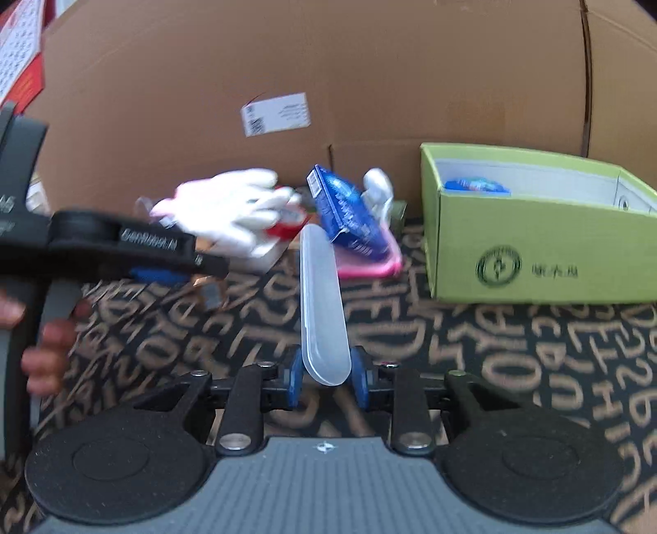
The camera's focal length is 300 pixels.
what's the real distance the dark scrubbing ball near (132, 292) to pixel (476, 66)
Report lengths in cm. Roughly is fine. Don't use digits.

Can't see any dark scrubbing ball.

